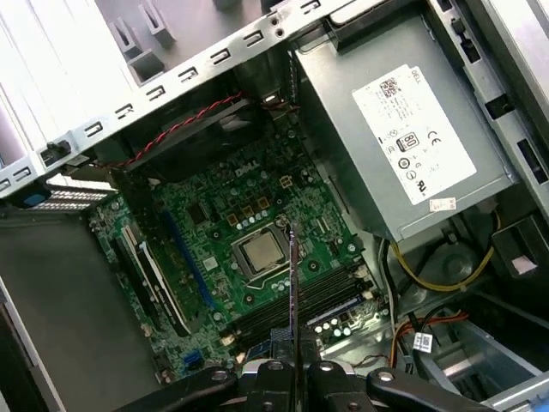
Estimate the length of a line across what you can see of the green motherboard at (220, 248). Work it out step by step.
Actual size ≈ 24.2 cm
Edge pixels: (125, 292), (332, 197)
Size in pixels = √((332 - 125)² + (292 - 197)²) = 228 px
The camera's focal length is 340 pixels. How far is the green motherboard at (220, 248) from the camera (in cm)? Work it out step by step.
Depth = focal length · actual size / size in pixels = 340 · 24.2 / 228 = 36.1 cm
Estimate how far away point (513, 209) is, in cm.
23.4
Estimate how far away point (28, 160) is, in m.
0.206
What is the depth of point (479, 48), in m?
0.191
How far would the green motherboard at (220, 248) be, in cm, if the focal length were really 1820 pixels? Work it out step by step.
Depth = focal length · actual size / size in pixels = 1820 · 24.2 / 228 = 193.2 cm
